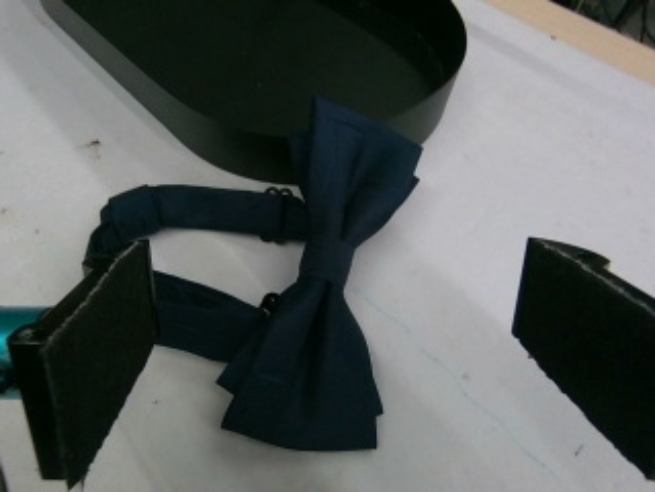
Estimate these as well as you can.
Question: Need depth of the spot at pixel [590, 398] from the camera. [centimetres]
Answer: Approximately 8.4 centimetres.

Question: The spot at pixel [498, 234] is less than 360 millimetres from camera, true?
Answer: yes

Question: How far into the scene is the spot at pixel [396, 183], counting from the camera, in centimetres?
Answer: Maybe 16.7 centimetres.

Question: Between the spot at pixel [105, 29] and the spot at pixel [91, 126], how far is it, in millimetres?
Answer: 84 millimetres

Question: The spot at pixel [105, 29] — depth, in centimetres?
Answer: 25.3 centimetres, roughly.

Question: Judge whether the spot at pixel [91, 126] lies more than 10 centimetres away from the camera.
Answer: yes

